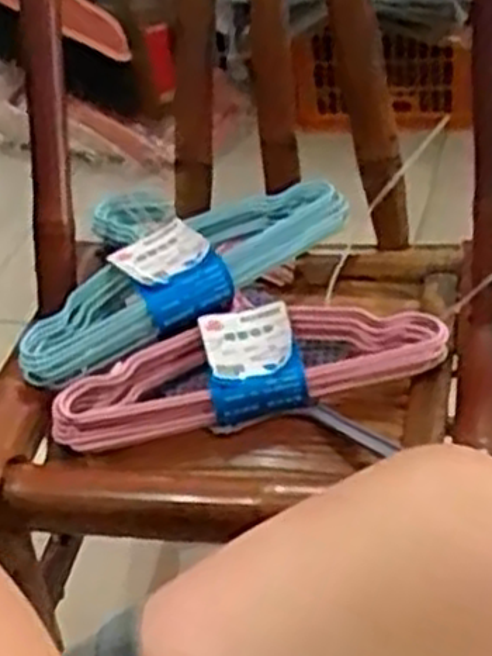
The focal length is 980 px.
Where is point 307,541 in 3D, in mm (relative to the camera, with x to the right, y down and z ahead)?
(29, 102, 462)

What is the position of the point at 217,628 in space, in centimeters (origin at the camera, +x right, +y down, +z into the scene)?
(-1.3, 14.0, 45.1)

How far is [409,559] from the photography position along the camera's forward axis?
0.439 meters

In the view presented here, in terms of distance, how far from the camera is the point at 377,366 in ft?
2.374

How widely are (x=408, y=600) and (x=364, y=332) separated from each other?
33.3 cm

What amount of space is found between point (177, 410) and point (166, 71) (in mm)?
1020

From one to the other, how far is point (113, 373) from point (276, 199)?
21.1 cm

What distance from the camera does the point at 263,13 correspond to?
0.837 meters

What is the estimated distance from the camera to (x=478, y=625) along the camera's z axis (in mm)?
432

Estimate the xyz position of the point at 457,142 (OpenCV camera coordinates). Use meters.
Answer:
(0.347, -0.301, 1.591)

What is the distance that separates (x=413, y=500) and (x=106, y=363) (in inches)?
14.36

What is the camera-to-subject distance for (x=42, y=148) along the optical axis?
2.709 feet

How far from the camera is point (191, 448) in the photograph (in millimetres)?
709

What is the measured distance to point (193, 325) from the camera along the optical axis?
2.481ft

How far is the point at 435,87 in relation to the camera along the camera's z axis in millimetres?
1606

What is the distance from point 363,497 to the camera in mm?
462
